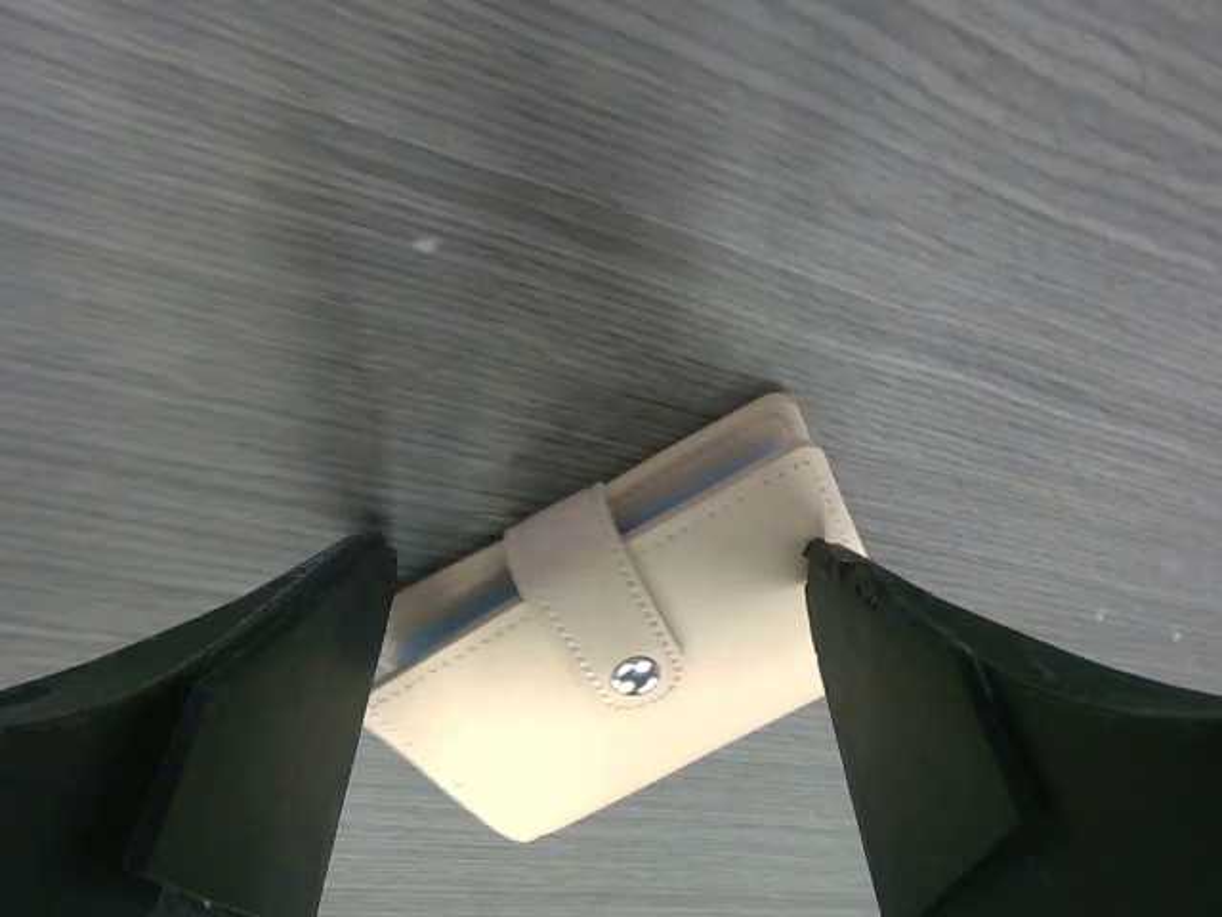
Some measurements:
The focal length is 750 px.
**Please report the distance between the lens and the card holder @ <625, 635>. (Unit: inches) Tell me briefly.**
The card holder @ <625, 635> is at a depth of 5.9 in.

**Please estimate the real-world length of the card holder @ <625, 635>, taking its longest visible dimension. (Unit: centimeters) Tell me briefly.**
The longest visible dimension of the card holder @ <625, 635> is 10.4 cm.

